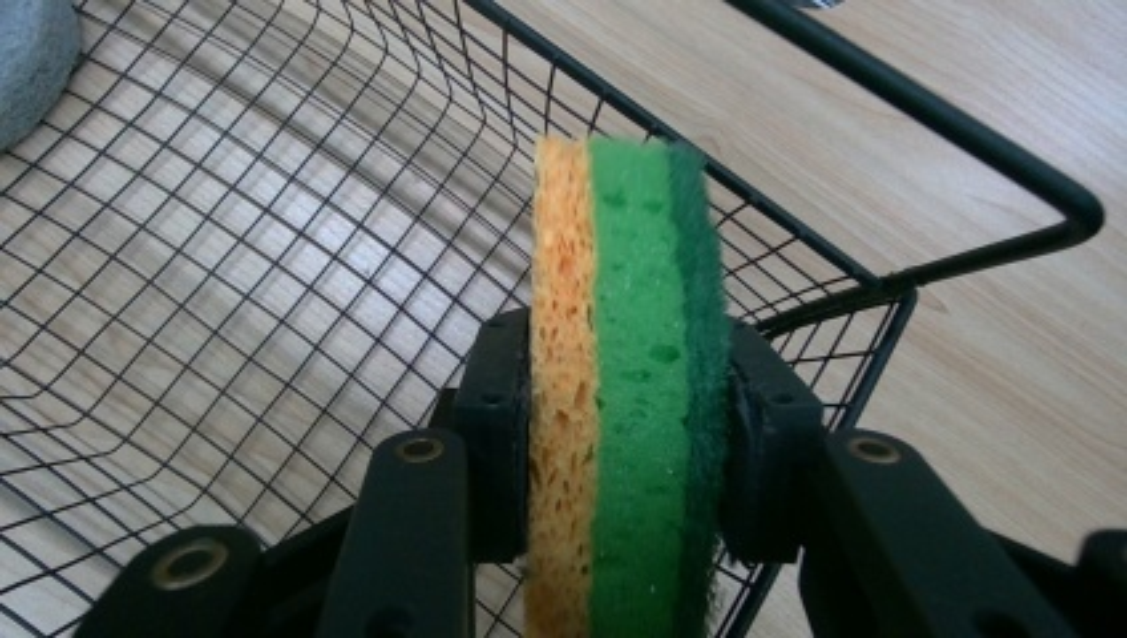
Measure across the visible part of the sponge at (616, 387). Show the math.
True size ≈ 2.5 cm
Opposite edges: (533, 386), (722, 389)
Apparent size = √((722 − 533)² + (389 − 386)²) = 189 px
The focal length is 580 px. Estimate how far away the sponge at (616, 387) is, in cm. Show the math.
Distance = focal length × true size / apparent size = 580 × 2.5 / 189 = 7.7 cm
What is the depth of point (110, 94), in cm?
18.2
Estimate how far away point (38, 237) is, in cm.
17.1
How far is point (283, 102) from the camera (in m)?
0.19
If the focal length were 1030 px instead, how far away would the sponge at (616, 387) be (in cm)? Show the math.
Distance = focal length × true size / apparent size = 1030 × 2.5 / 189 = 13.6 cm
